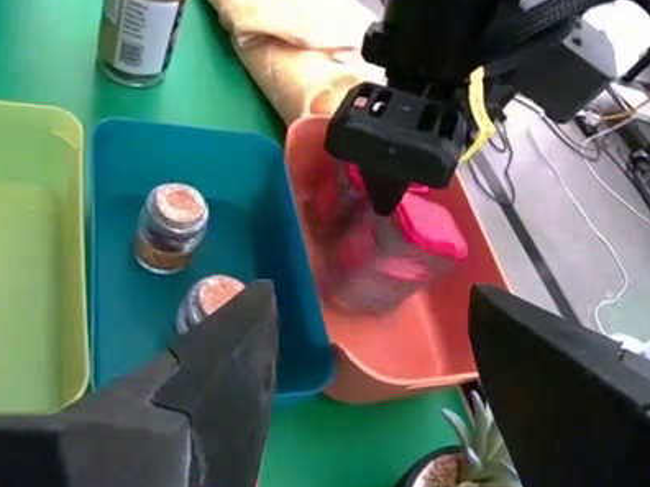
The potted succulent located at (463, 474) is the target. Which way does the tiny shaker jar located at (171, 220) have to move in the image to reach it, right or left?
right
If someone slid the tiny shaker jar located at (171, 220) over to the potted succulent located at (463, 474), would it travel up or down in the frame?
down
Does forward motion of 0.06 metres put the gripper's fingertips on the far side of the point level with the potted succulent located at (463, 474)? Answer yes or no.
no
